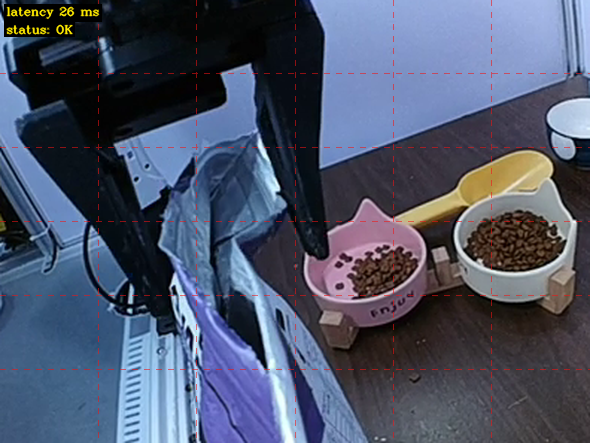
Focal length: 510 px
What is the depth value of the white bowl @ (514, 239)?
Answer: Approximately 19.1 in.
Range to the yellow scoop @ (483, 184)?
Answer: 22.2 in.
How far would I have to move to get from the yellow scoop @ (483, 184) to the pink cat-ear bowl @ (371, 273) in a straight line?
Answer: I get 6.9 in.
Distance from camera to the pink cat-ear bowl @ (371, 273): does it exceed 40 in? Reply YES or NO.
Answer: NO
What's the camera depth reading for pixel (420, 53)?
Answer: Roughly 30.7 in from the viewpoint.
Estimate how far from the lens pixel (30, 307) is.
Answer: About 27.8 in from the camera.
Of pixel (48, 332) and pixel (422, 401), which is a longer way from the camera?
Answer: Pixel (48, 332), it's more distant.
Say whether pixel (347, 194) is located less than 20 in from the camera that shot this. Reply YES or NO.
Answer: NO
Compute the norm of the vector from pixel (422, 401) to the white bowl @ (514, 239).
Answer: The distance is about 7.6 in.
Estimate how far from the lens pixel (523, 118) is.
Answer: The camera is 28.9 in from pixel (523, 118).
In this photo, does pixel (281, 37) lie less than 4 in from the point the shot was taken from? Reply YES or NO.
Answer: NO
